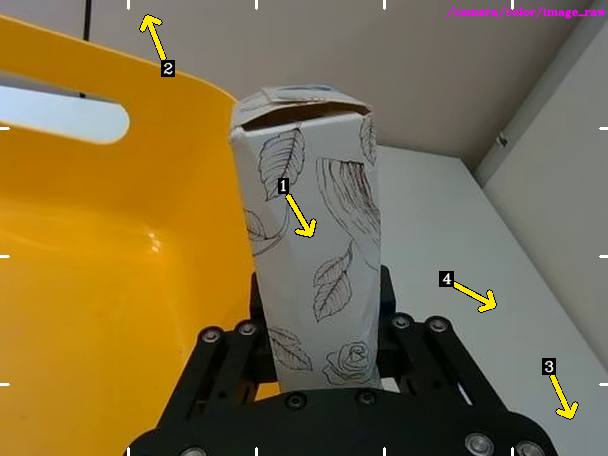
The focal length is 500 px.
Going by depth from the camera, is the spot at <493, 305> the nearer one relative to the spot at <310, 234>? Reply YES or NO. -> NO
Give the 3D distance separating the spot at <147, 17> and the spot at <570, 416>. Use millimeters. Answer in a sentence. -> I'd say 464 mm.
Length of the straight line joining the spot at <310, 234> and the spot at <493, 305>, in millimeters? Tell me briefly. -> 360 mm or so.
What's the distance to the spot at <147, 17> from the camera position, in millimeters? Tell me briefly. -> 410 mm.
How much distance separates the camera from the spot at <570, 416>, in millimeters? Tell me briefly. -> Looks like 376 mm.
